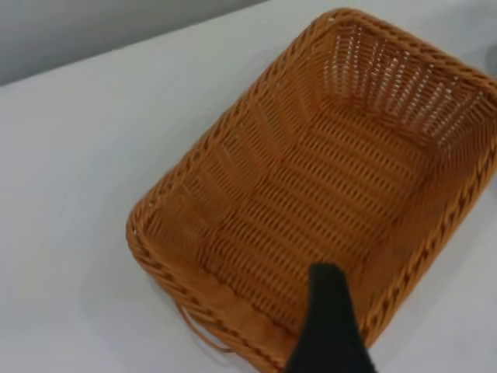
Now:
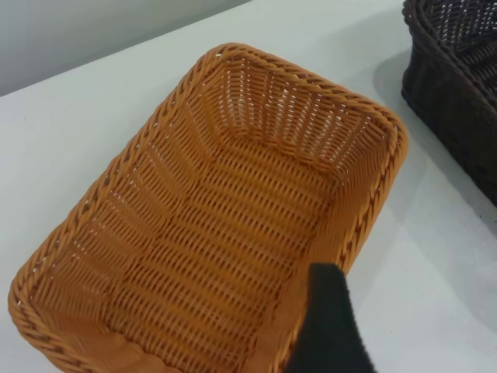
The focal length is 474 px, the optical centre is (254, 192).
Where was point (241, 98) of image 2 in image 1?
[346, 65]
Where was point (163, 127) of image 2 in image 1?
[271, 87]
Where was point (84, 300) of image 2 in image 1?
[185, 240]
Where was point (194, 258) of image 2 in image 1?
[286, 216]
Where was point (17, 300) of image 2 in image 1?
[133, 229]
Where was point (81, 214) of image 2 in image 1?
[192, 160]
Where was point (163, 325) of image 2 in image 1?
[254, 274]
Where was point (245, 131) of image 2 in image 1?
[345, 99]
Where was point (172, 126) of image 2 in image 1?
[279, 86]
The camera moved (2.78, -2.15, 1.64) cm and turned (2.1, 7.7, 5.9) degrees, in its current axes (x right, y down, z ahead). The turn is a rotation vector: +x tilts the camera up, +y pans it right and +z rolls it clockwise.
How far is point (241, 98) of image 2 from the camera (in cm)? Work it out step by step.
Match in image 1: (346, 65)
Lens distortion: small
With the camera's turn undone = (346, 65) rotated by (-2.1, -7.7, -5.9) degrees = (269, 80)
Shift in x = 269 - 241 = 28 px
Pixels from centre = 269 - 254 = 15 px
Depth = (focal length * move right - pixels from centre * move ahead) / shift = (474 * 2.78 - 15 * 1.64) / 28 = (1317.72 - 24.6) / 28 = 1293.12 / 28 = 46.2 cm
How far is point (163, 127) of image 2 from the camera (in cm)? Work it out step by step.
Match in image 1: (271, 87)
Lens distortion: small
With the camera's turn undone = (271, 87) rotated by (-2.1, -7.7, -5.9) degrees = (197, 107)
Shift in x = 197 - 163 = 34 px
Pixels from centre = 197 - 254 = -57 px
Depth = (focal length * move right - pixels from centre * move ahead) / shift = (474 * 2.78 - (-57) * 1.64) / 34 = (1317.72 - (-93.48)) / 34 = 1411.2 / 34 = 41.5 cm
